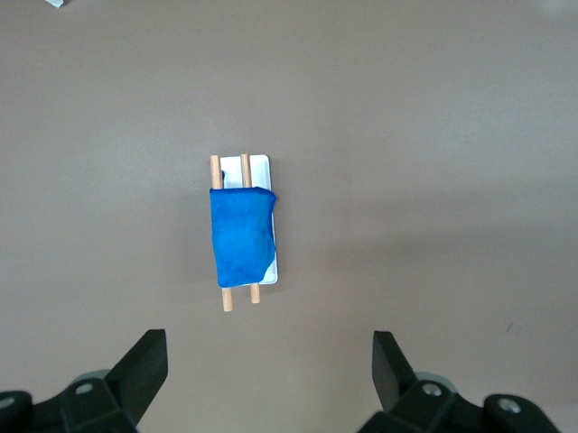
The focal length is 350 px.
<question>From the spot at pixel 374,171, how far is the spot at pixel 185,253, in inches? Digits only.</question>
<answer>15.2</answer>
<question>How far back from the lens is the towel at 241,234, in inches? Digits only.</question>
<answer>20.9</answer>
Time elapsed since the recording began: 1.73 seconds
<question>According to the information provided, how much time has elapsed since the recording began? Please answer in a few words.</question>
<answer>1.73 seconds</answer>
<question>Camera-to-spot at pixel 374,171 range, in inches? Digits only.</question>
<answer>25.3</answer>
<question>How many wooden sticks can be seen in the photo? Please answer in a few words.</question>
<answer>Two wooden sticks</answer>
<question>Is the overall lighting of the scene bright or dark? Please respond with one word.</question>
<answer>Bright</answer>
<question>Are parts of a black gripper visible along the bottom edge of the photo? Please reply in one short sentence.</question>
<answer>Yes, parts of a black gripper are visible there.</answer>
